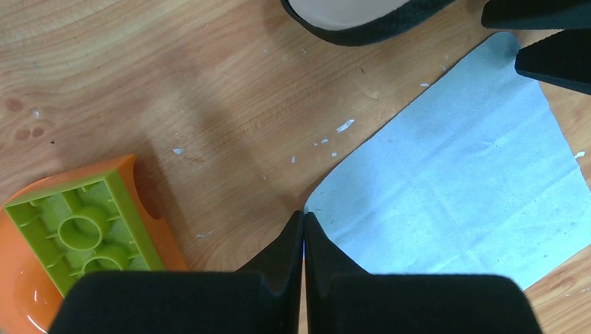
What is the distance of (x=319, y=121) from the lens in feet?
0.456

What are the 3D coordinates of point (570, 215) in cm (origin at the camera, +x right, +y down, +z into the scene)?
(15.1, 2.6, 17.4)

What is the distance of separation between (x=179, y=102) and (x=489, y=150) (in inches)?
5.57

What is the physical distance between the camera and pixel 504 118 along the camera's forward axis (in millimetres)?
150

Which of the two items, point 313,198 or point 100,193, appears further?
point 313,198

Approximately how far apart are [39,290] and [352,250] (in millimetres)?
132

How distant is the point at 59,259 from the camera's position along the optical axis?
112mm

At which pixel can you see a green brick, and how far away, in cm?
(74, 234), 11.1 cm

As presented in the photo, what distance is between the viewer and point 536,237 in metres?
0.175

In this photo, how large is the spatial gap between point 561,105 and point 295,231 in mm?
142

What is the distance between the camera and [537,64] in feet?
0.417

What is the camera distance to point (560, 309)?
0.644 ft

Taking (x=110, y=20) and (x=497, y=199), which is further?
(x=497, y=199)

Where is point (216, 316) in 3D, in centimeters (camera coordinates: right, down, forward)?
(-0.8, 1.4, 3.1)

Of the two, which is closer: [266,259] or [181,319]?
[181,319]

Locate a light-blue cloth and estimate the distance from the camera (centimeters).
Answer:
(463,195), 16.0 centimeters

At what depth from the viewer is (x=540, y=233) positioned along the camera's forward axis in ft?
0.573

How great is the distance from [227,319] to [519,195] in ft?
0.596

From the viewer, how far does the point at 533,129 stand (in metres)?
0.154
